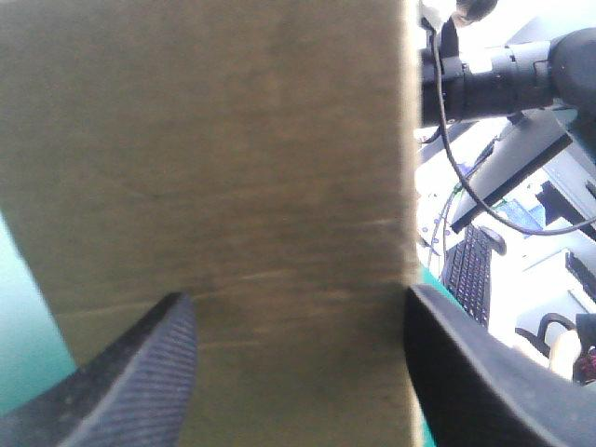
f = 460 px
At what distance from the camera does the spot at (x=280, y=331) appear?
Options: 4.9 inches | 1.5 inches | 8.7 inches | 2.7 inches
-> 4.9 inches
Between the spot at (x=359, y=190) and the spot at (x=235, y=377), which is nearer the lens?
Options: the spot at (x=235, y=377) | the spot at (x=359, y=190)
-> the spot at (x=359, y=190)
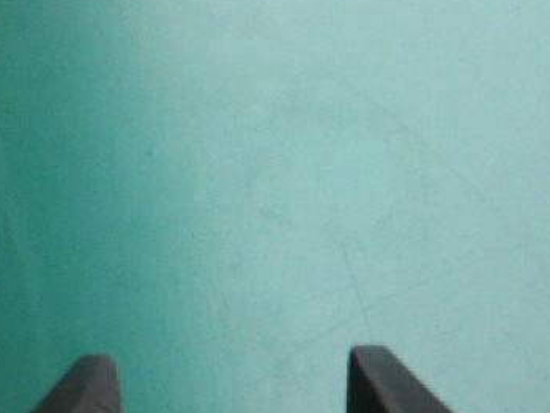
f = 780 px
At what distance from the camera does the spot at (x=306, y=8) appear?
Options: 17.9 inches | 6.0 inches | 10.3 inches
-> 17.9 inches
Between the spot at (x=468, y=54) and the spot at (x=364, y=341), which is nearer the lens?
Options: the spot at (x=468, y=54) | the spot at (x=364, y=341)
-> the spot at (x=364, y=341)
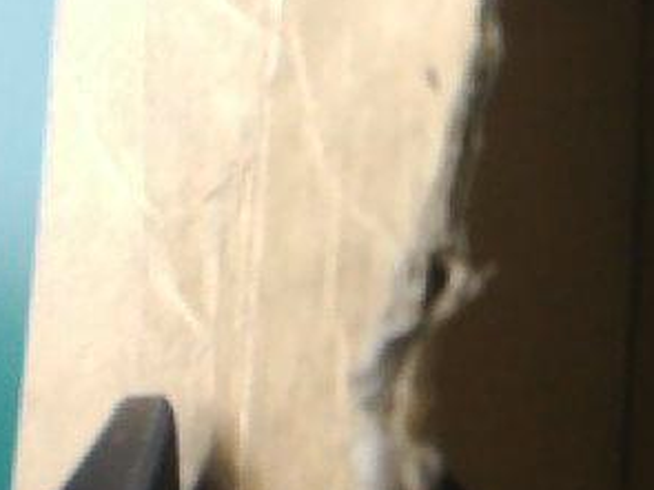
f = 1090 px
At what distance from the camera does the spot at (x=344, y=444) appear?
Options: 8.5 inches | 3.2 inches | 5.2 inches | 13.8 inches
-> 3.2 inches
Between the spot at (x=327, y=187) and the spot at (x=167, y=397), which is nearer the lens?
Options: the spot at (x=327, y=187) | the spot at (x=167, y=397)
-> the spot at (x=327, y=187)
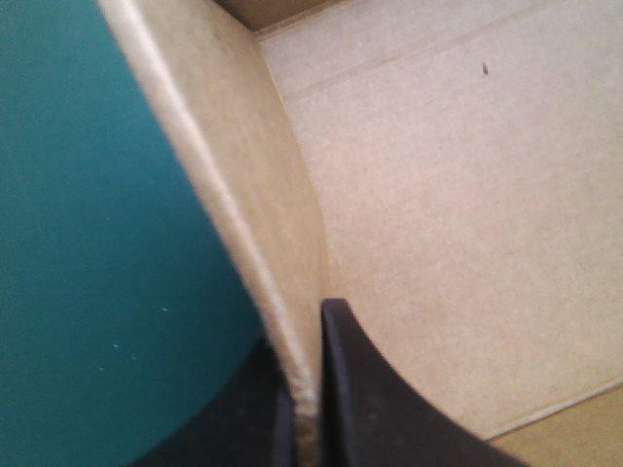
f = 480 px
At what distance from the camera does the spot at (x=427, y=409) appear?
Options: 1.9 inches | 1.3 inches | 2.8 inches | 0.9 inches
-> 2.8 inches
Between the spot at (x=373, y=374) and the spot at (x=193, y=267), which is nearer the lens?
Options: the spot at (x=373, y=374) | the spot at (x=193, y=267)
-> the spot at (x=373, y=374)
